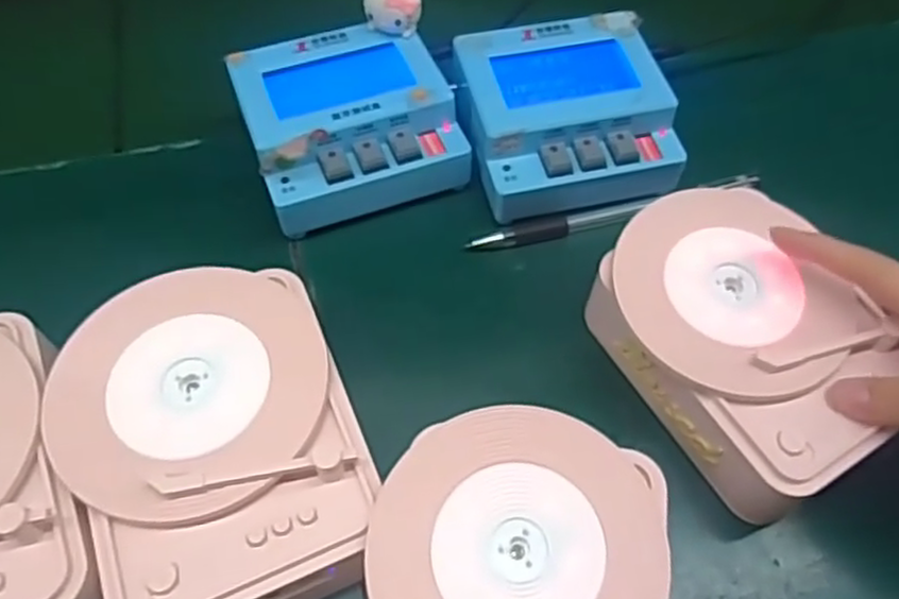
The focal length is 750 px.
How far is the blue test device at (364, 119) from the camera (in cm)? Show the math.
Endpoints: (254, 150), (452, 88)
True size ≈ 10.9 cm
Size in the image = √((452 - 254)² + (150 - 88)²) = 207 px
Distance = focal length · true size / size in the image = 750 · 10.9 / 207 = 39.5 cm
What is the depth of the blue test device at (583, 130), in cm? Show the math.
Endpoints: (467, 133), (676, 96)
True size ≈ 11.4 cm
Size in the image = √((676 - 467)² + (133 - 96)²) = 212 px
Distance = focal length · true size / size in the image = 750 · 11.4 / 212 = 40.3 cm
